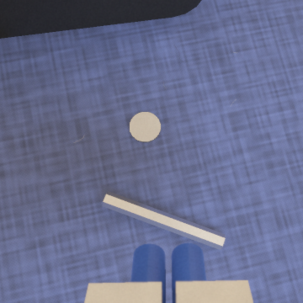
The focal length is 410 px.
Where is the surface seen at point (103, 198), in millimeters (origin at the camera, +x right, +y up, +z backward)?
(-29, -28, -249)

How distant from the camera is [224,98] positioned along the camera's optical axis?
26.2cm

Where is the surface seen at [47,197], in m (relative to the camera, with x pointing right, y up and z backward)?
(-0.062, -0.028, -0.249)

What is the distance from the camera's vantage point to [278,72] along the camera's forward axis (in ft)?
0.87

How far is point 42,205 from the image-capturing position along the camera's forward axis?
24.8 cm

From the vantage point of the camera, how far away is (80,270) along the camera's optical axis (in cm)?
23.9

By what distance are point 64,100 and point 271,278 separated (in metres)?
0.17

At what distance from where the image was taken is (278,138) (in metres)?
0.26

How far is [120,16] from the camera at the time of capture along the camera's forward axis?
26.6cm

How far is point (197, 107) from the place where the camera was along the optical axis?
0.26m

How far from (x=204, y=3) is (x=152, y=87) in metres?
0.07

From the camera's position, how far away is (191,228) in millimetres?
236

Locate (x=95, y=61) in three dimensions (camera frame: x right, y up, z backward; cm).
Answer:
(-3.6, 5.9, -26.8)

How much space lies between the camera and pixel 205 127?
0.26 m
